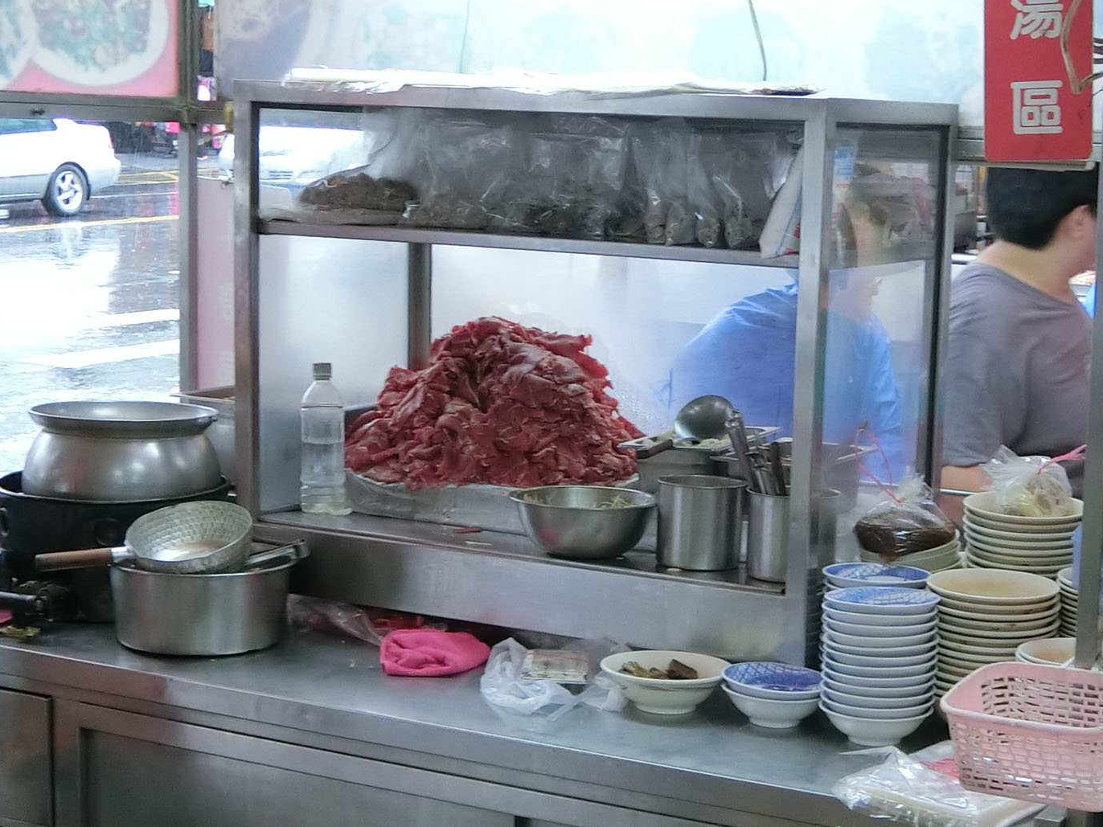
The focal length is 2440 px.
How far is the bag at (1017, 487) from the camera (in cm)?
317.0
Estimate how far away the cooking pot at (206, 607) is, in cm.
389.9
